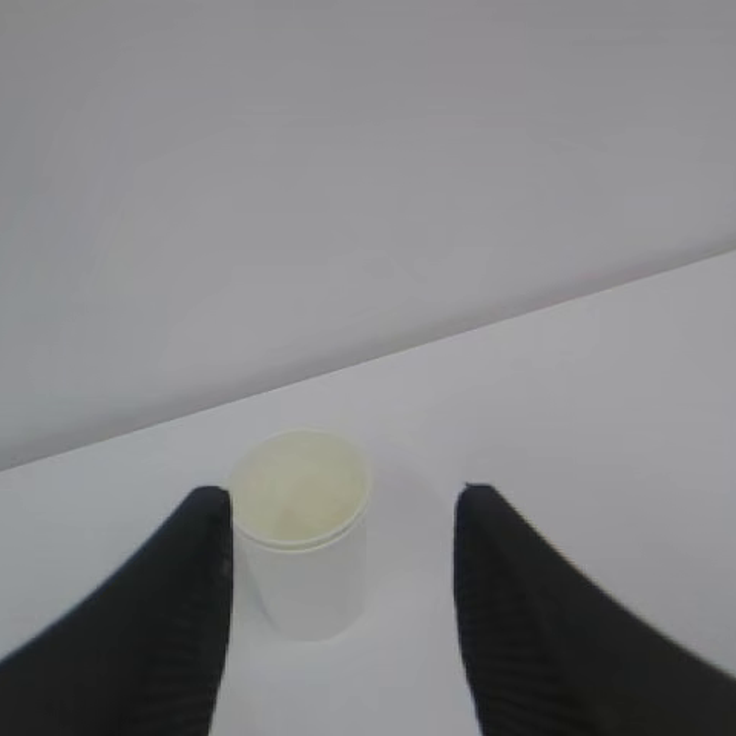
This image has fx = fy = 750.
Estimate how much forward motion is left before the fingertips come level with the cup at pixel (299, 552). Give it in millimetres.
170
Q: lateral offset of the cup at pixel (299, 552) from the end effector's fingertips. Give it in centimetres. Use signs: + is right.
-1.6
